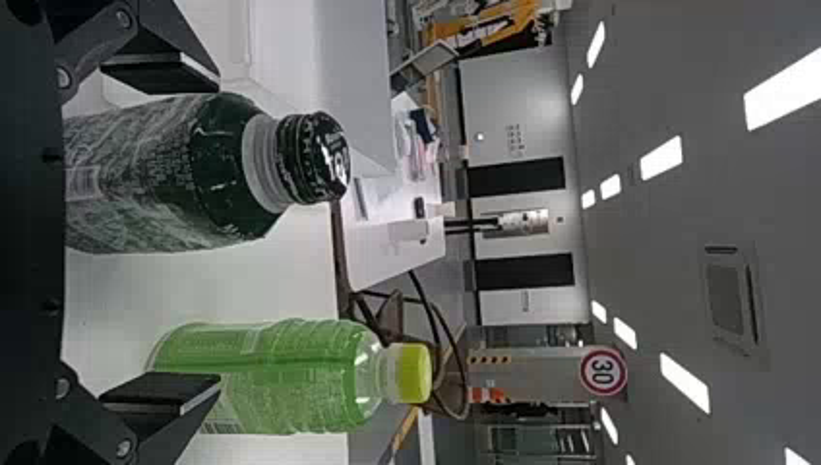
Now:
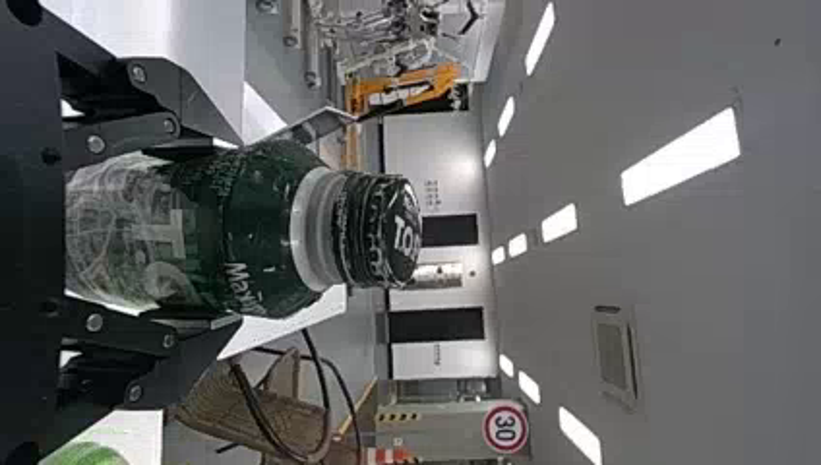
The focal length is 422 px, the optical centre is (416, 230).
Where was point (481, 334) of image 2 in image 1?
[570, 280]
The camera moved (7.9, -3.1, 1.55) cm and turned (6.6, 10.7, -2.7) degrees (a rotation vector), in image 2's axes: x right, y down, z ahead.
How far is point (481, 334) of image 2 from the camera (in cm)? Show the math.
Match in image 1: (570, 280)
Lens distortion: small
Without the rotation = (570, 280) rotated by (-6.6, -10.7, 2.7) degrees = (484, 332)
Parallax in x = 484 - 481 = 3 px, too small to triangulate
Depth by eye ≈ 748.0 cm
